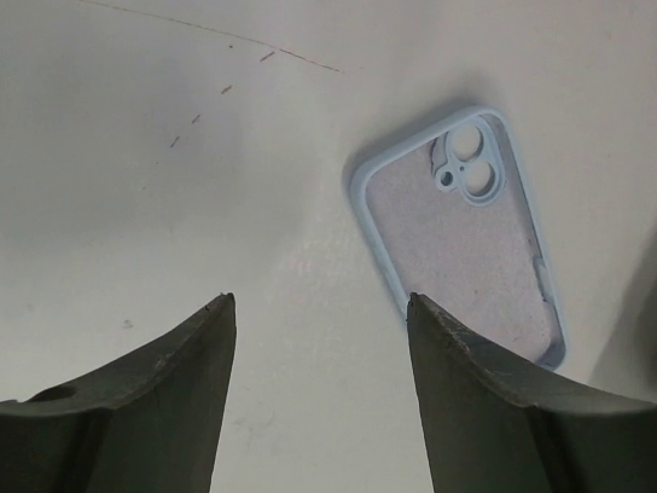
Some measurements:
camera range to point (69, 203): 161 millimeters
point (558, 257) depth estimate: 241 millimeters
distance from camera to point (545, 88): 212 millimeters
